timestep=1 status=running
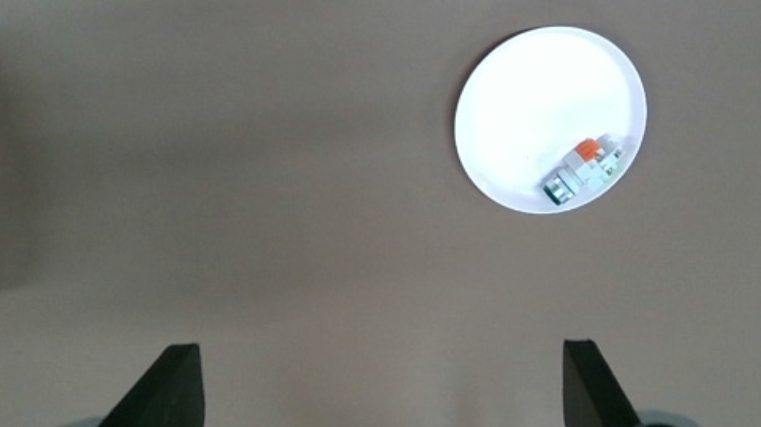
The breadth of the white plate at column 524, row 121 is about 7.4 in.
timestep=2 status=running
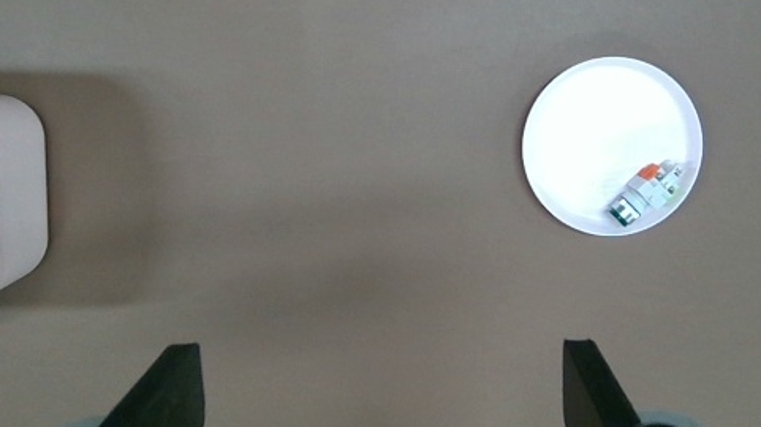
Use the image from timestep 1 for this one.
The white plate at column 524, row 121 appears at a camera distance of 23.1 in.
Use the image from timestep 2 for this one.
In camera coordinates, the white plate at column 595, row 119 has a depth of 25.1 in.
